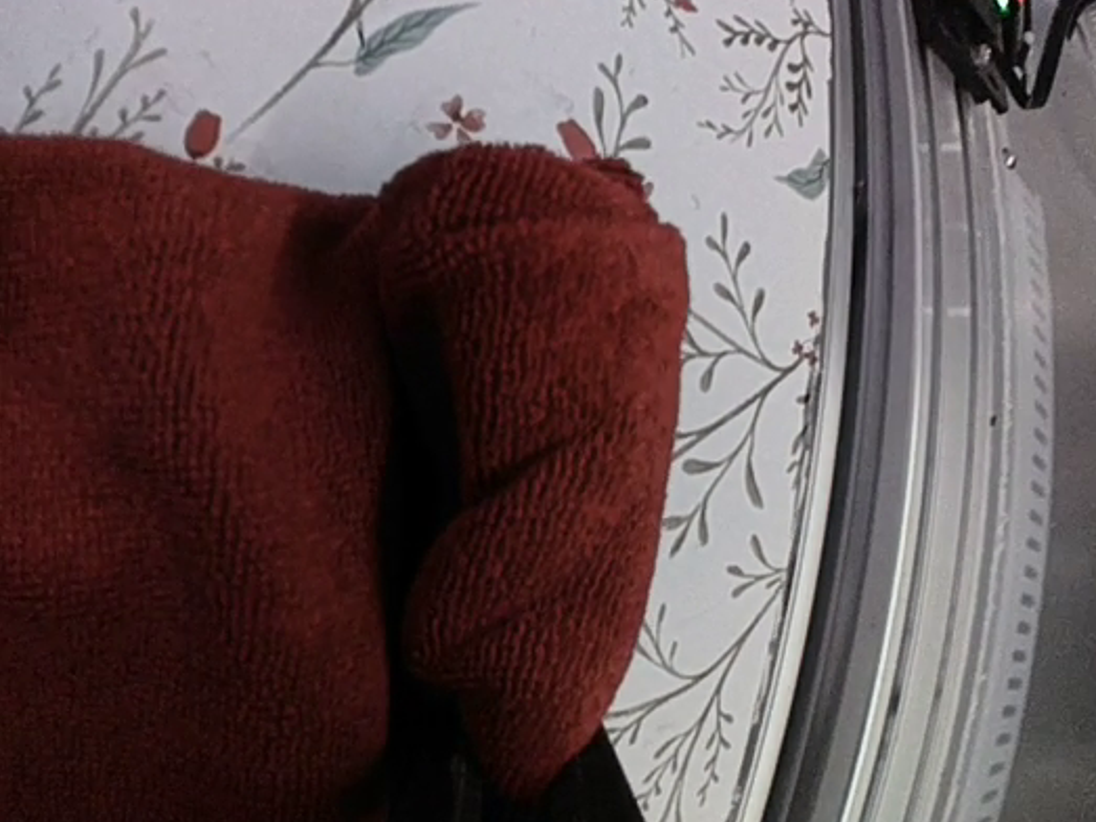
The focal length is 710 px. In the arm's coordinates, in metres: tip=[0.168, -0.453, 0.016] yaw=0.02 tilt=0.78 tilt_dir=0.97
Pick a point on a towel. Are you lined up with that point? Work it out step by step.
Towel: pixel (126, 646)
Where the gripper would land, going straight down: (469, 699)
Error right in the picture ~ -0.052 m
Error up in the picture ~ 0.017 m
Picture right, in the arm's axes = (cos(yaw), sin(yaw)) = (cos(0.02), sin(0.02)) = (1.000, 0.020)
Picture up, in the arm's axes = (-sin(yaw), cos(yaw)) = (-0.020, 1.000)
Move = error right * picture right + error up * picture up = -0.052 * (1.000, 0.020) + 0.017 * (-0.020, 1.000) = (-0.052, 0.016) m
New position = tip + move = (0.168, -0.453) + (-0.052, 0.016) = (0.116, -0.437) m
Length of the move = sqrt((-0.052)**2 + 0.016**2) = 0.054 m
Lined up (within 0.02 m)? 0.054 >= 0.02, so no
